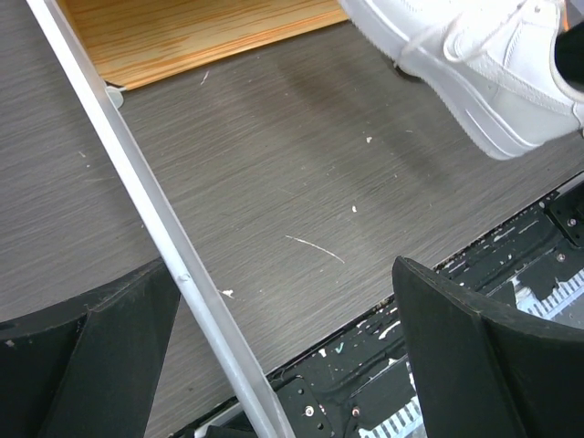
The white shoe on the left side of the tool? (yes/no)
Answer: No
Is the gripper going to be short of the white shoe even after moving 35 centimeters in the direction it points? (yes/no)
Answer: No
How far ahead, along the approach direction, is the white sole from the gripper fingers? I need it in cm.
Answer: 22.3
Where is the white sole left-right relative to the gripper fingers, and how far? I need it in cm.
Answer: right 20.3
